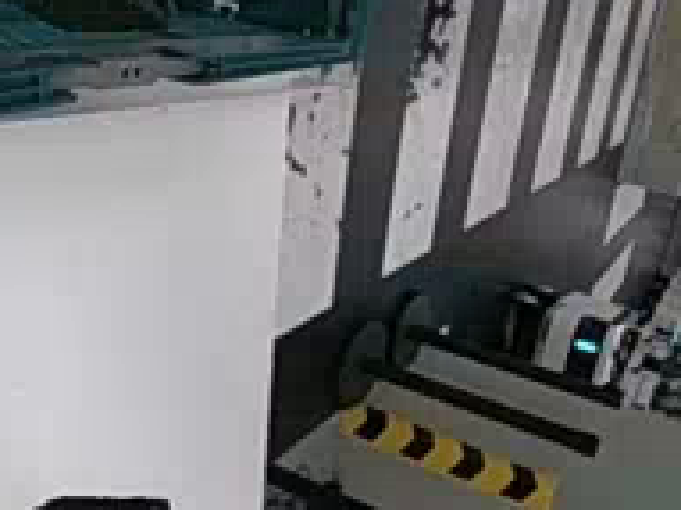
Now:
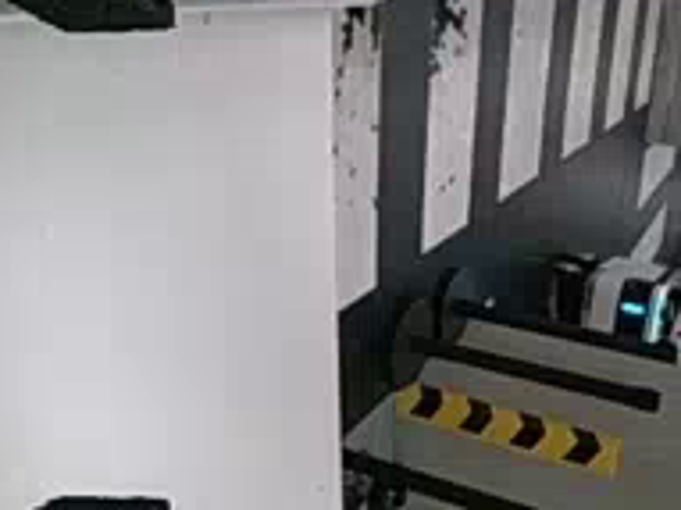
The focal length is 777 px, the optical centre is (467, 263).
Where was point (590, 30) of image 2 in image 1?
[571, 69]
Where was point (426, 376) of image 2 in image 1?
[373, 398]
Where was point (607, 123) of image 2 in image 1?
[580, 160]
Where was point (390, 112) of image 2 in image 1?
[362, 138]
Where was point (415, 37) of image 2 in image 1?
[395, 66]
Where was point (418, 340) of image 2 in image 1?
[370, 361]
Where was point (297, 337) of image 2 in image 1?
[227, 392]
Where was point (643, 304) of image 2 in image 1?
[597, 343]
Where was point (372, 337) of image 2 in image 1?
[323, 353]
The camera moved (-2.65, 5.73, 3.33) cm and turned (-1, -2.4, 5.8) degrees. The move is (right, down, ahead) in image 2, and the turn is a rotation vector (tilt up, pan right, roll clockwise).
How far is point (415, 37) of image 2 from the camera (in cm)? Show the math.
Match in image 1: (395, 66)
Lens distortion: small
Without the rotation = (395, 66) rotated by (1, 2.4, -5.8) degrees = (407, 59)
Shift in y = 59 - 37 = 22 px
Pixels from centre = 59 - 263 = -204 px
Depth = (focal length * move down - pixels from centre * move ahead) / shift = (777 * 5.73 - (-204) * 3.33) / 22 = (4452.21 - (-679.32)) / 22 = 5131.53 / 22 = 233.3 cm
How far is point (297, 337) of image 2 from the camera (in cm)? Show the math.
Match in image 1: (227, 392)
Lens distortion: small
Without the rotation = (227, 392) rotated by (1, 2.4, -5.8) degrees = (276, 398)
Shift in y = 398 - 337 = 61 px
Pixels from centre = 398 - 263 = 135 px
Depth = (focal length * move down - pixels from centre * move ahead) / shift = (777 * 5.73 - 135 * 3.33) / 61 = (4452.21 - 449.55) / 61 = 4002.66 / 61 = 65.6 cm
